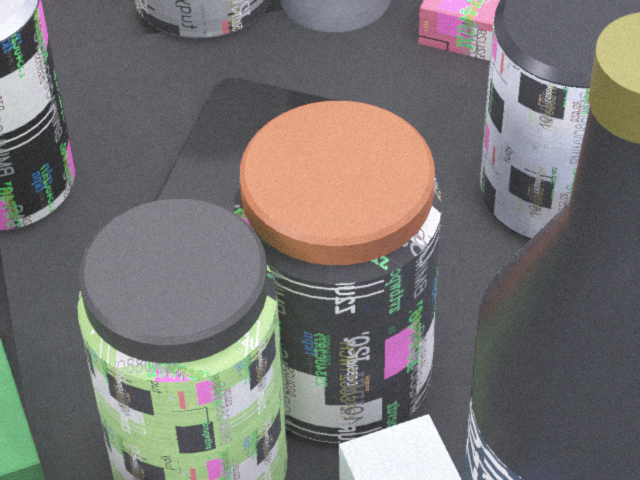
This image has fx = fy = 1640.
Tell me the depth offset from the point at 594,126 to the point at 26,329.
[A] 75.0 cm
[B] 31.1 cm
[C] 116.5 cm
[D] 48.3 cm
B
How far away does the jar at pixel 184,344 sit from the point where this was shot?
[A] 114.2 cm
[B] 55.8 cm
B
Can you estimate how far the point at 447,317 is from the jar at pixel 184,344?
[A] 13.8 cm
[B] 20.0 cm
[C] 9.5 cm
B
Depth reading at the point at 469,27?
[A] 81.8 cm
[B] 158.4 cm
A
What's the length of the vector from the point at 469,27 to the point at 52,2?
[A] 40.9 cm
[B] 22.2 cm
B
